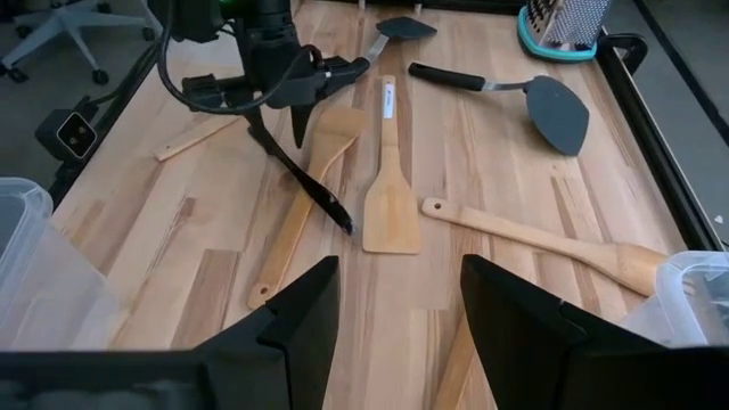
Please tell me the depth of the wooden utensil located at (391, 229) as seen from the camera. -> That's 41.8cm.
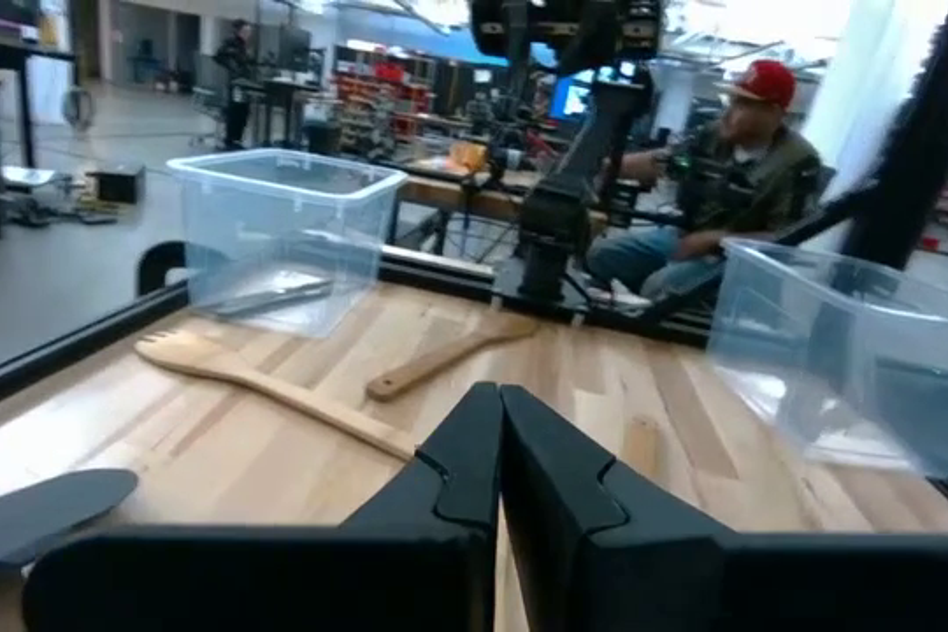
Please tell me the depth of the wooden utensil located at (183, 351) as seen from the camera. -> That's 44.7cm.
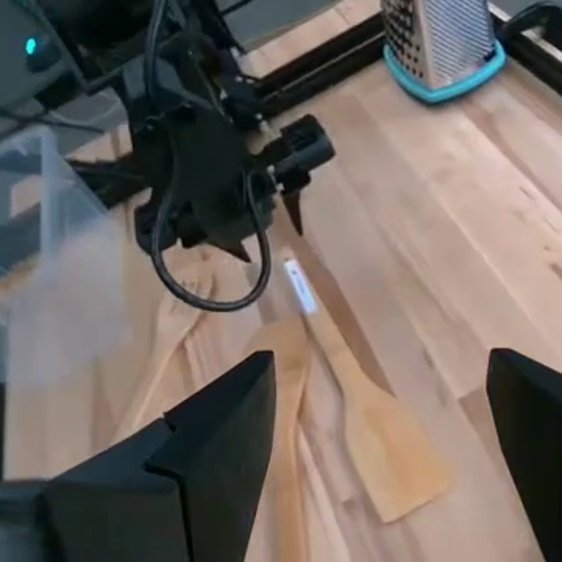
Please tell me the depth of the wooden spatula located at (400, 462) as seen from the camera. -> That's 41.2cm.
